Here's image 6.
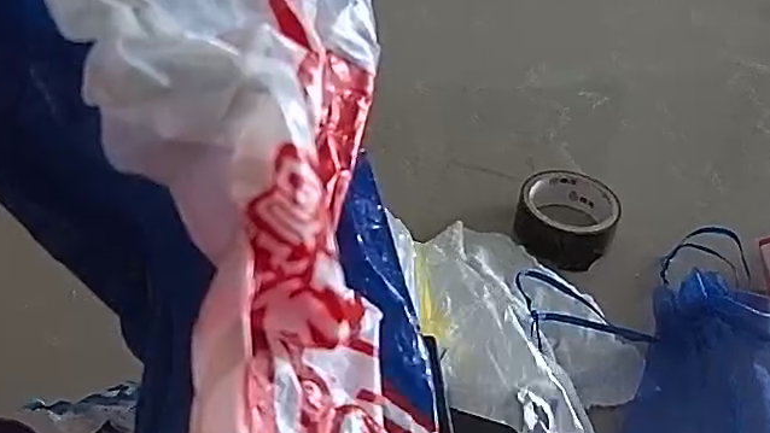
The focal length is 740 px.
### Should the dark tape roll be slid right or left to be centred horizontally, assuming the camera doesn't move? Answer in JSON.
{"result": "left"}

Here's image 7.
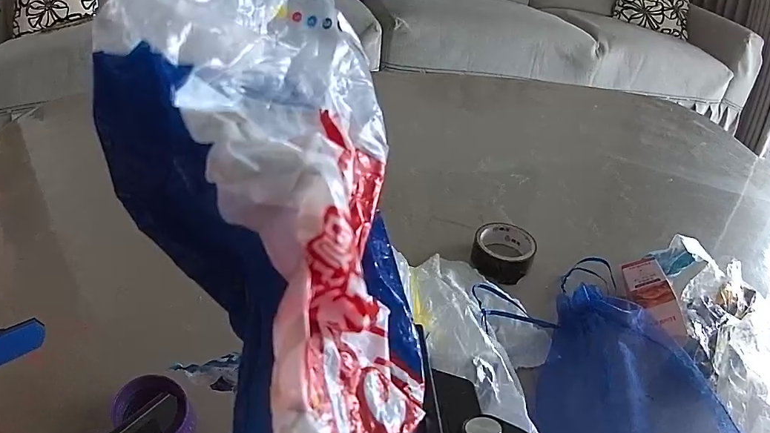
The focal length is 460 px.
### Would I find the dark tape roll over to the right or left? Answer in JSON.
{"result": "right"}

